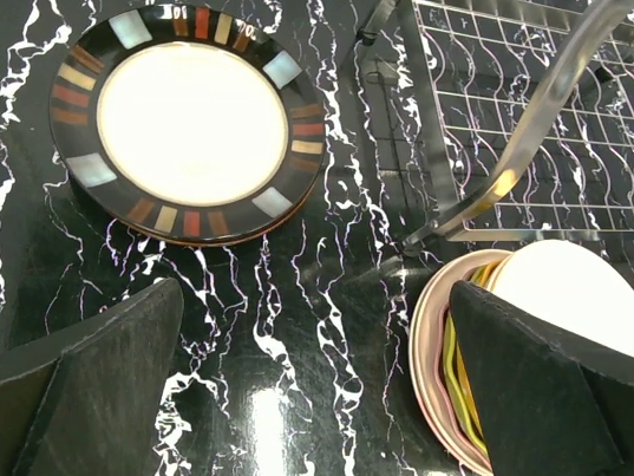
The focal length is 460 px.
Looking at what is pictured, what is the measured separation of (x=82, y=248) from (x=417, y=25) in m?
0.364

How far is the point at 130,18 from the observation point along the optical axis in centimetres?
39.1

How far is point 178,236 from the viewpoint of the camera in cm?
34.6

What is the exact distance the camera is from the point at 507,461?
10.5 centimetres

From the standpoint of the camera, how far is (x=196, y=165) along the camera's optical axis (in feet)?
1.259

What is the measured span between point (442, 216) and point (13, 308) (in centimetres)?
33.2

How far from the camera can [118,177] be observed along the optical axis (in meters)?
0.355

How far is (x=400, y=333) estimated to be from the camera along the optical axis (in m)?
0.420

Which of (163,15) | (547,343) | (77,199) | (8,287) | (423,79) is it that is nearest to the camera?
(547,343)

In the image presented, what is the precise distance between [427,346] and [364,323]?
0.059 meters

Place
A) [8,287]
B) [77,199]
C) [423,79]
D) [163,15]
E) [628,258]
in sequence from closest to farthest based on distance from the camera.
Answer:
[8,287] → [77,199] → [163,15] → [423,79] → [628,258]

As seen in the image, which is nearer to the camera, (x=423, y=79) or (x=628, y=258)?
(x=423, y=79)

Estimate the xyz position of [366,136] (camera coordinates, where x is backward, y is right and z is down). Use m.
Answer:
(-0.480, 0.052, -0.106)

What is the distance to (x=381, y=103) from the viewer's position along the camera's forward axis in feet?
1.647

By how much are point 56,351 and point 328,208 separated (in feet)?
1.181

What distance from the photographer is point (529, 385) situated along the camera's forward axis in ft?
0.308

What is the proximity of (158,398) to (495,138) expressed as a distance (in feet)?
1.679

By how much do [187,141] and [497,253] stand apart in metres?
0.311

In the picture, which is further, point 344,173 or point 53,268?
point 344,173

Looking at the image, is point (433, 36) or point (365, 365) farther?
point (433, 36)

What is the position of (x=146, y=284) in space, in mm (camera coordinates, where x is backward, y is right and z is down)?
(-366, -134, 36)

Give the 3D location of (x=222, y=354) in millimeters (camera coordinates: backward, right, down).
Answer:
(-366, -75, 92)

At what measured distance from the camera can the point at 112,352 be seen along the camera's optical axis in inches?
3.87
